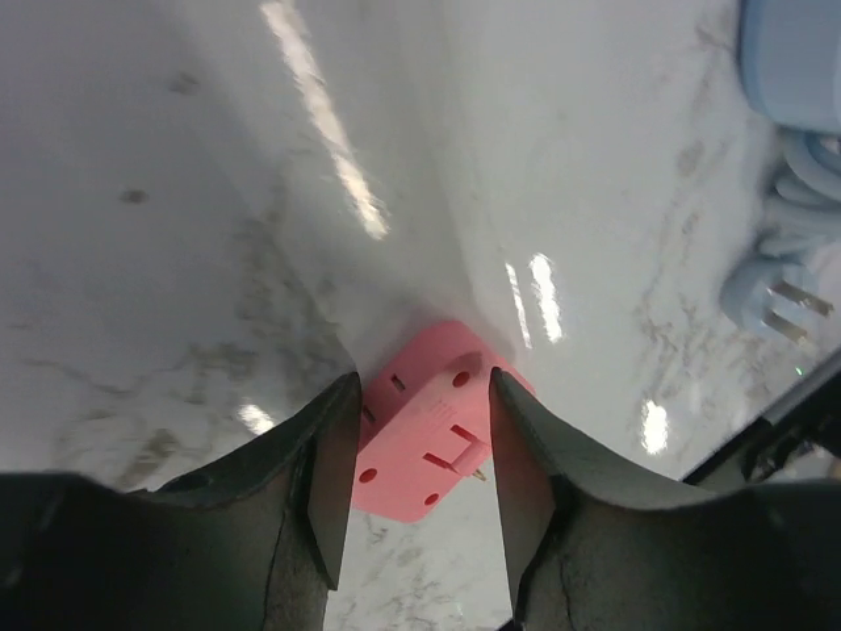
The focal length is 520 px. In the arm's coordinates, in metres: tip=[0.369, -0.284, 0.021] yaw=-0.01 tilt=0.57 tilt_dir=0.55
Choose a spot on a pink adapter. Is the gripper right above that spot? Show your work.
Pink adapter: at (425, 437)
Where the gripper would land: (422, 381)
Offset right in the image ≈ -0.001 m
Offset up in the image ≈ -0.022 m
Image right, in the arm's axes = (cos(yaw), sin(yaw)) = (cos(-0.01), sin(-0.01)) = (1.000, -0.010)
Image up, in the arm's axes = (-sin(yaw), cos(yaw)) = (0.010, 1.000)
Move = offset right · image right + offset up · image up = -0.001 · (1.000, -0.010) + (-0.022) · (0.010, 1.000) = (-0.001, -0.022) m
New position = tip + move = (0.369, -0.284) + (-0.001, -0.022) = (0.368, -0.306) m
Distance to move = √((-0.001)² + (-0.022)²) = 0.022 m
Lined up (within 0.02 m)? 0.022 ≥ 0.02, so no
